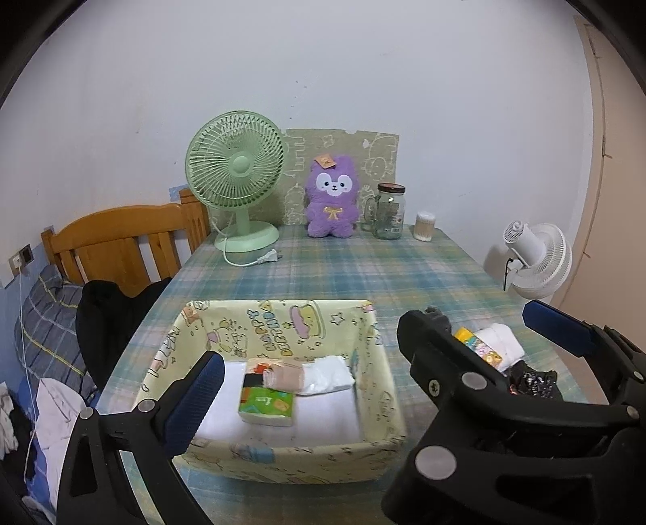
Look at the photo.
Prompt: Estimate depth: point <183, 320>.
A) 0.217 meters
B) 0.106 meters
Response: A

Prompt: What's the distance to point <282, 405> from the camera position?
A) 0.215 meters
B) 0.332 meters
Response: A

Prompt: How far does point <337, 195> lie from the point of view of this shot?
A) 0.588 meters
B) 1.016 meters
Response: A

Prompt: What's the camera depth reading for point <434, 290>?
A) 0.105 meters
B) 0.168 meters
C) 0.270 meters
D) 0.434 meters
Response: D

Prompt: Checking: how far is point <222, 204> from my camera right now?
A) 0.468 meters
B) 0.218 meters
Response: A

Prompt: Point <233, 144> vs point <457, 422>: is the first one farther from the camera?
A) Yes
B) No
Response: A

